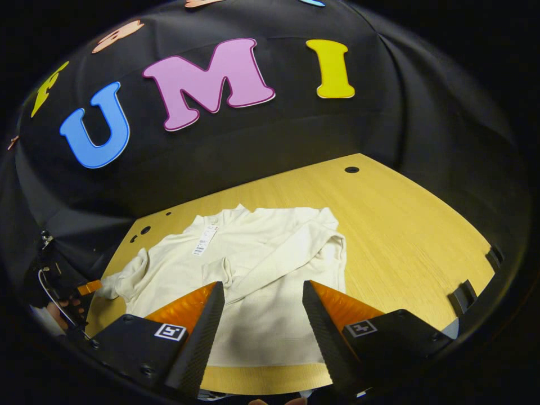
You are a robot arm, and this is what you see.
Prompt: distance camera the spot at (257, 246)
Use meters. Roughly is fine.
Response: 0.40 meters

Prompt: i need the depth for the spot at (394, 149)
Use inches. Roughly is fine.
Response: 26 inches

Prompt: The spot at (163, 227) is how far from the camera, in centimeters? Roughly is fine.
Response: 59 centimeters

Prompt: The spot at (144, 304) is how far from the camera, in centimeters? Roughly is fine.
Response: 28 centimeters

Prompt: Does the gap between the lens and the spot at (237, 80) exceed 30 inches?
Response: nope

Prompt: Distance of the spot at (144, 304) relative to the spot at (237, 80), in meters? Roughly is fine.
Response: 0.74 meters

